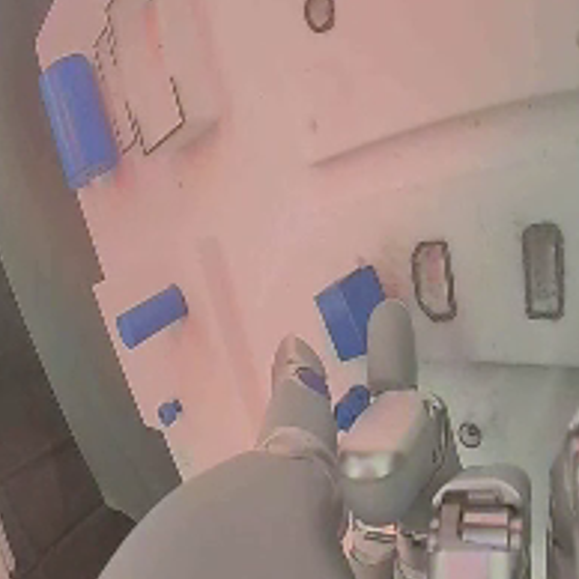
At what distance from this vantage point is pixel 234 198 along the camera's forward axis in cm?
19.6

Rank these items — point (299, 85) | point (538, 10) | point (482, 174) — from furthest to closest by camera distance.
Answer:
point (299, 85)
point (482, 174)
point (538, 10)

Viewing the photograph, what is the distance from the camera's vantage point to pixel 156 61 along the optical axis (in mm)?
179

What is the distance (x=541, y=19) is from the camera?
9.3cm

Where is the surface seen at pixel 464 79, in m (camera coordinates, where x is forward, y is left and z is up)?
(0.112, -0.050, 0.053)

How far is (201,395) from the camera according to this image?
250 mm

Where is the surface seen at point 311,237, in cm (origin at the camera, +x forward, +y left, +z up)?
(17.1, -0.9, 1.8)

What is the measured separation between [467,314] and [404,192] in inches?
1.57

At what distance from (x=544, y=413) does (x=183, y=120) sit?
0.570 feet

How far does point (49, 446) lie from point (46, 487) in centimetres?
9.7

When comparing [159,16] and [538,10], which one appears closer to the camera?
[538,10]

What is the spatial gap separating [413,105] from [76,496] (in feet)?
4.121

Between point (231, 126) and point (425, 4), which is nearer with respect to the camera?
point (425, 4)

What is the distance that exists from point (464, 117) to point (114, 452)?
1.597 feet

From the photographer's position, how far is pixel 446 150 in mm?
126

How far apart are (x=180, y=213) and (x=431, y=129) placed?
0.475ft

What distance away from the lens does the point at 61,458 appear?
1.021 metres

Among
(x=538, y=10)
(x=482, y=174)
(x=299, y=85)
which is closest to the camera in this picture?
(x=538, y=10)

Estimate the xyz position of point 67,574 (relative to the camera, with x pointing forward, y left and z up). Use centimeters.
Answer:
(97.3, 69.1, -63.6)

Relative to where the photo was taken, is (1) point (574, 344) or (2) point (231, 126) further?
(2) point (231, 126)

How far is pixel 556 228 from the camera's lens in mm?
104

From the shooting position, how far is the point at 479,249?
0.123 meters

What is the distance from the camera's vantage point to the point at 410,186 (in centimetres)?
13.5
